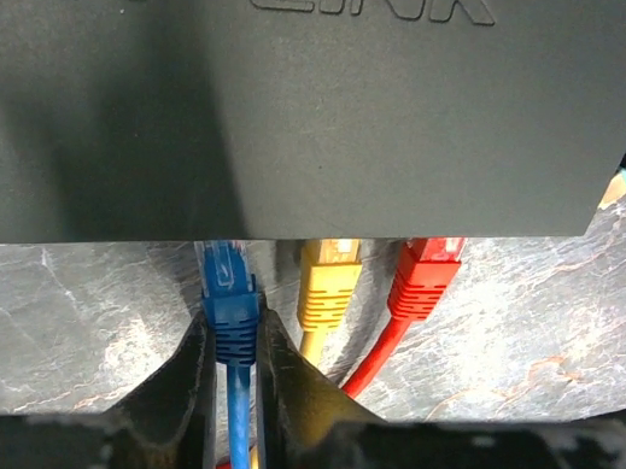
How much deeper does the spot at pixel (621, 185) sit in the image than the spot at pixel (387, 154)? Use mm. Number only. 40
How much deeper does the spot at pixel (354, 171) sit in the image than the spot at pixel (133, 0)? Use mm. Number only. 24
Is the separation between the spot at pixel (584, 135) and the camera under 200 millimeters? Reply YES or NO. YES.
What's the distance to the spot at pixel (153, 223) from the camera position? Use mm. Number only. 106
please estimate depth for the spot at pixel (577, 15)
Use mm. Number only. 104
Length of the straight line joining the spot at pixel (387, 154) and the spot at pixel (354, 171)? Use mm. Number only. 7
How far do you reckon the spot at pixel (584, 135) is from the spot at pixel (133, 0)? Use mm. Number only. 94
